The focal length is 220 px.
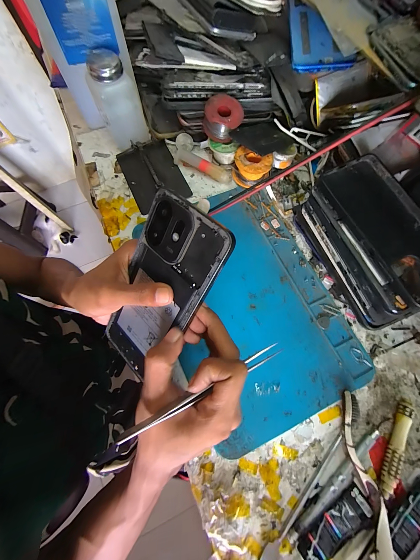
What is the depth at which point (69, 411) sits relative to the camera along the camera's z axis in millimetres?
256

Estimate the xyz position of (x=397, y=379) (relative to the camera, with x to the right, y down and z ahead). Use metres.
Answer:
(0.211, 0.113, 0.252)

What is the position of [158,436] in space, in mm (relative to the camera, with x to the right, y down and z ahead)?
(-38, 114, 164)

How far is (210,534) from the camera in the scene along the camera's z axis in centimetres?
20.9

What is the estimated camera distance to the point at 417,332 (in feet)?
0.876

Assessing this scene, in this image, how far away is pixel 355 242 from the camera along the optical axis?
0.232 metres

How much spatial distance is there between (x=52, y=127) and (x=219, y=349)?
1.558 metres

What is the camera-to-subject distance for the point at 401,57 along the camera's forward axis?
0.191 meters

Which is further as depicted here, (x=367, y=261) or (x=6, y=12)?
(x=6, y=12)

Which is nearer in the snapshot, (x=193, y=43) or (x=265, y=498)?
(x=265, y=498)

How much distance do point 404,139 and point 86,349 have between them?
51.6cm

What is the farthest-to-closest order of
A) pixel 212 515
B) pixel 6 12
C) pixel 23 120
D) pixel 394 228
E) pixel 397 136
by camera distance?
pixel 23 120, pixel 6 12, pixel 397 136, pixel 394 228, pixel 212 515

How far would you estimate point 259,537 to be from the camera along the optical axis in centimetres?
20.8

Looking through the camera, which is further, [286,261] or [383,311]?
[286,261]

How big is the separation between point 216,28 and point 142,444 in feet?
1.523

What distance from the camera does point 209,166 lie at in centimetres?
33.3

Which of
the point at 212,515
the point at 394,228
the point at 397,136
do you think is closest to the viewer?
the point at 212,515

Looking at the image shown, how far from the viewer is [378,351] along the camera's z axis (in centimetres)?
26.1

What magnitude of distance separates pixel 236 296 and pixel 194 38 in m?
0.349

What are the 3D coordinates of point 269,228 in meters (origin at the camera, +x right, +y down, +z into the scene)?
(0.082, -0.072, 0.312)

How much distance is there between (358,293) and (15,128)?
1637 mm

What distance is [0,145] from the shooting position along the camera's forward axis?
3.831 ft

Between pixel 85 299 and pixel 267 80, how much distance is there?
0.367m
